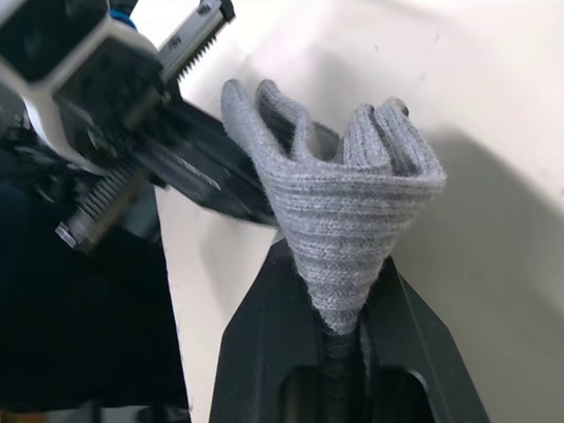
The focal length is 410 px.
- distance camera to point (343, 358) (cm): 6
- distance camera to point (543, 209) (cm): 11
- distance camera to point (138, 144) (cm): 15
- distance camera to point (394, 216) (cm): 6
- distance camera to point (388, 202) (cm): 6
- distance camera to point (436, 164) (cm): 7
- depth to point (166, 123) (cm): 15
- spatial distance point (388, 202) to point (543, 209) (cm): 7
